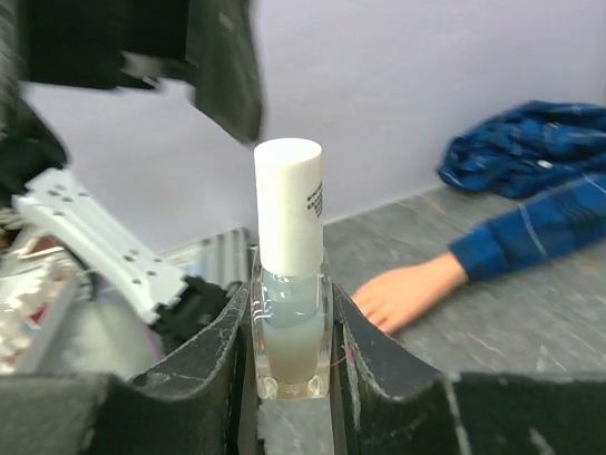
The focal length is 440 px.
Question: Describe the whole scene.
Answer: A black gripper holds a small clear bottle with a tall white cap in the foreground. Behind it, a hand in a blue checked sleeve rests on a grey surface, with more dark blue cloth nearby and a pale wall behind. Blurry black and white equipment fills the left side.

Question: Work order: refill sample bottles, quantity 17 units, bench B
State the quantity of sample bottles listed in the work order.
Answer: 17 units

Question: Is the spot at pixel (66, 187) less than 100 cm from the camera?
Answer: yes

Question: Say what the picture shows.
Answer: The picture shows a white-capped bottle held between black gripper fingers, with a hand in a blue checked sleeve lying on a grey surface behind it.

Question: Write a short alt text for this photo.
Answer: A gripper holds a small clear bottle with a white cap above a grey surface.

